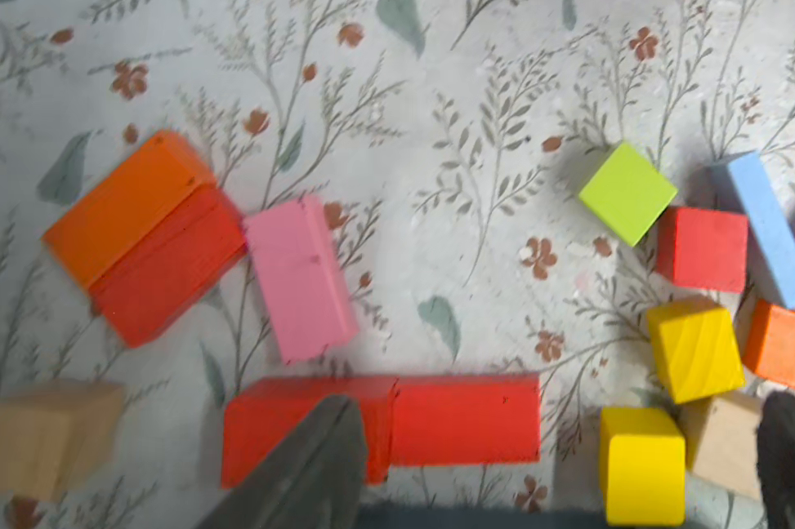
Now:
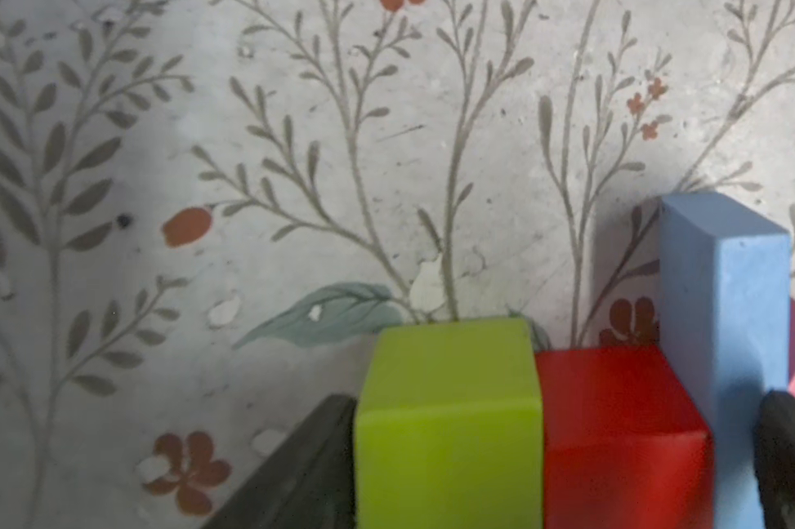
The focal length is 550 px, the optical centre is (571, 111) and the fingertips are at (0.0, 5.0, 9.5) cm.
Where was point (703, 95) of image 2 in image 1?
[776, 105]
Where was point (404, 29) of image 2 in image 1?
[645, 68]
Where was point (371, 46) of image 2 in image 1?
[630, 74]
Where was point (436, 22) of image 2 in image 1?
[658, 66]
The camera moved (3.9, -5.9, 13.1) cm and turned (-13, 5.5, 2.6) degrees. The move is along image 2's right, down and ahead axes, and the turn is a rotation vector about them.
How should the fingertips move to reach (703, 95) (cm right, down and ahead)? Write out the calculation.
Same point in image 1: (776, 105)
Lens distortion: small
With the camera's turn undone = (776, 105) rotated by (13, -5.5, -2.6) degrees = (719, -28)
Disparity in y = -28 − 95 = -123 px
Pixels from centre = -28 − 111 = -139 px
Depth = (focal length × move down − pixels from centre × move ahead) ÷ disparity = (550 × (-5.9) − (-139) × 13.1) ÷ (-123) = (-3245 − (-1820.9)) ÷ (-123) = -1424.1 ÷ (-123) = 11.6 cm
Right of the camera = (x − centre x) × depth ÷ focal length = (703 − 571) × 11.6 ÷ 550 = 2.8 cm
Down from the camera = (y − centre y) × depth ÷ focal length = (95 − 111) × 11.6 ÷ 550 = -0.3 cm
Offset = (right, down, depth) − fingertips = (2.8, -0.3, 11.6) − (0.0, 5.0, 9.5) = (2.8, -5.3, 2.1) cm
Would closing now pinch that exact spot? no
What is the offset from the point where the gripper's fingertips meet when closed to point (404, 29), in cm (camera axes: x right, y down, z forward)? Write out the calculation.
Same point in image 1: (645, 68)
Lens distortion: small
With the camera's turn undone = (645, 68) rotated by (13, -5.5, -2.6) degrees = (589, -64)
Disparity in x = 589 − 404 = 185 px
Pixels from centre = 589 − 571 = 18 px
Depth = (focal length × move right − pixels from centre × move ahead) ÷ disparity = (550 × 3.9 − 18 × 13.1) ÷ 185 = (2145 − 235.8) ÷ 185 = 1909.2 ÷ 185 = 10.3 cm
Right of the camera = (x − centre x) × depth ÷ focal length = (404 − 571) × 10.3 ÷ 550 = -3.1 cm
Down from the camera = (y − centre y) × depth ÷ focal length = (29 − 111) × 10.3 ÷ 550 = -1.5 cm
Offset = (right, down, depth) − fingertips = (-3.1, -1.5, 10.3) − (0.0, 5.0, 9.5) = (-3.1, -6.5, 0.8) cm
Would closing now pinch that exact spot? no
